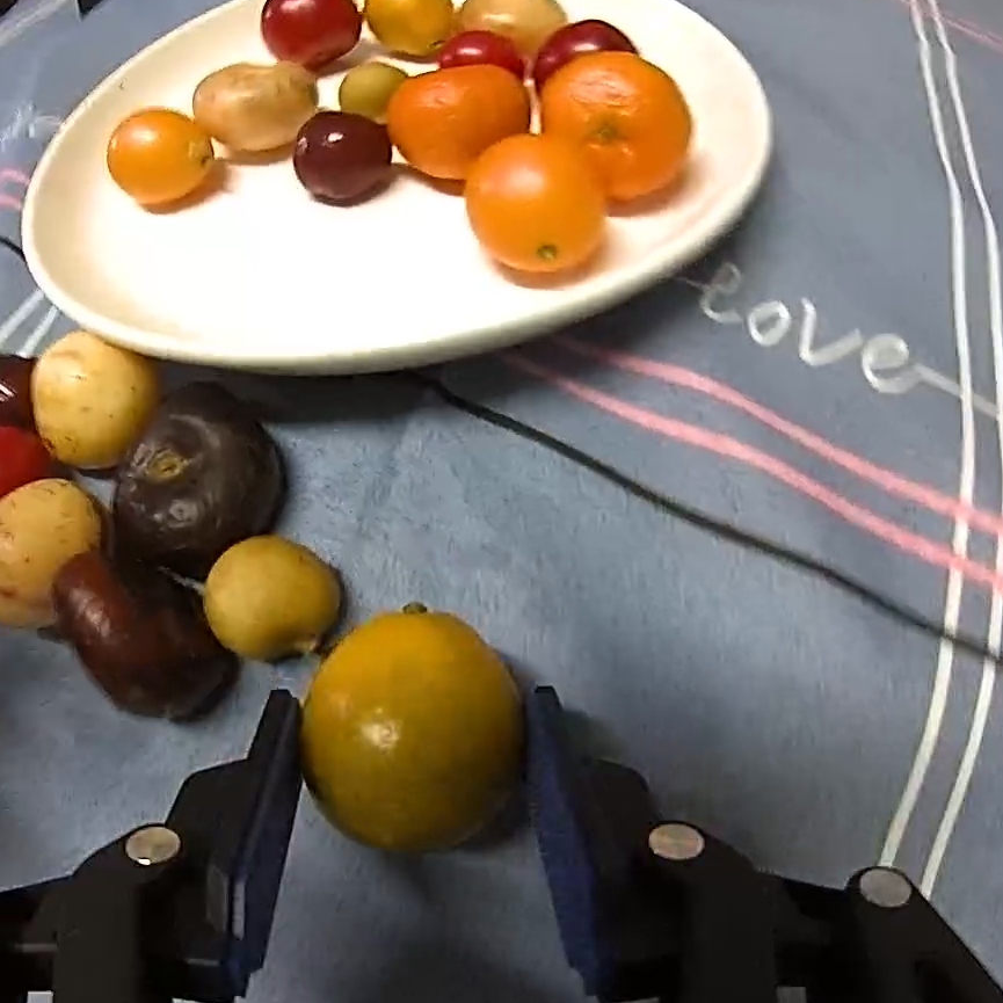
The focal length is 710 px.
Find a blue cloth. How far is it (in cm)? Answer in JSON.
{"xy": [983, 286], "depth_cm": 16.3}
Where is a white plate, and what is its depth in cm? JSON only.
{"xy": [255, 276], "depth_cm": 20.5}
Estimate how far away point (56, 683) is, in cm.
16.4
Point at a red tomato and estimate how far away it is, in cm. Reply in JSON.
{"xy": [5, 459], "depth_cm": 17.1}
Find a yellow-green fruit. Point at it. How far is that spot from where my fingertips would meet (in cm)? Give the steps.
Where the fingertips would meet: at (424, 725), depth ≈ 12.9 cm
Yellow-green fruit: at (411, 732), depth ≈ 10.5 cm
Forward = object depth - fingertip depth = 10.5 - 12.9 = -2.4 cm
Right of the fingertips ≈ -0.2 cm
Down from the fingertips ≈ -0.6 cm
Straight-line distance = √(forward² + right² + down²) = √((-2.4)² + (-0.2)² + (-0.6)²) = 2.5 cm
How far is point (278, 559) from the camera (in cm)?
14.9
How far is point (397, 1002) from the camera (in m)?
0.12
